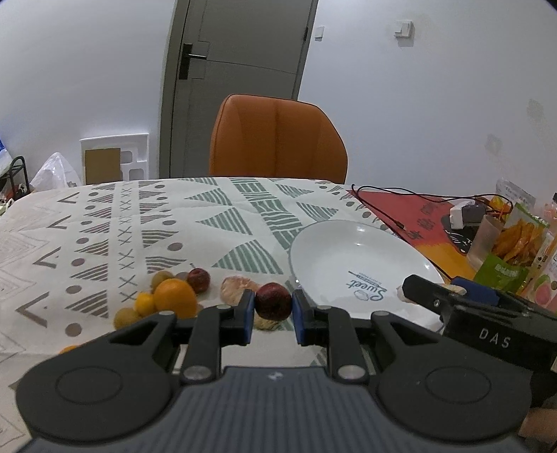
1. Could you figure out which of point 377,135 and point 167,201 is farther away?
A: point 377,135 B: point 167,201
A
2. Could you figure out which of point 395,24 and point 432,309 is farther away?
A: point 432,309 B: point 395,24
B
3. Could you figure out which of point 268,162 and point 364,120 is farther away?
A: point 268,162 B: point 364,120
B
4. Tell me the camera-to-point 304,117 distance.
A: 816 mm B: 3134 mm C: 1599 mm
A
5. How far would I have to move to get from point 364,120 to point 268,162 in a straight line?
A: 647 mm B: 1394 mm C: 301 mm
A
